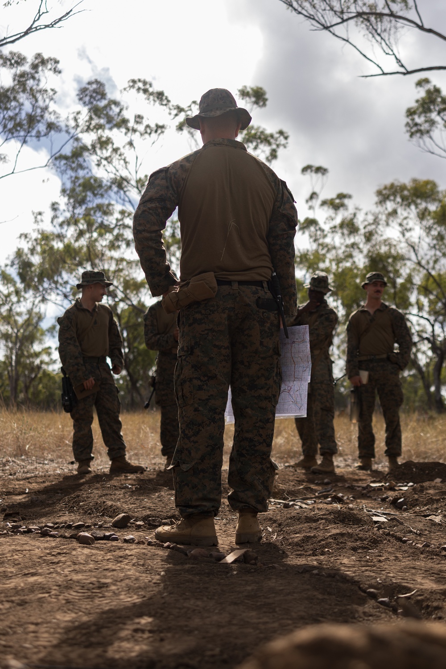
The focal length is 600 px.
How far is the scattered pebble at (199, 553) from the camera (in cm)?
280.5
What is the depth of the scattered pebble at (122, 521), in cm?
361.1
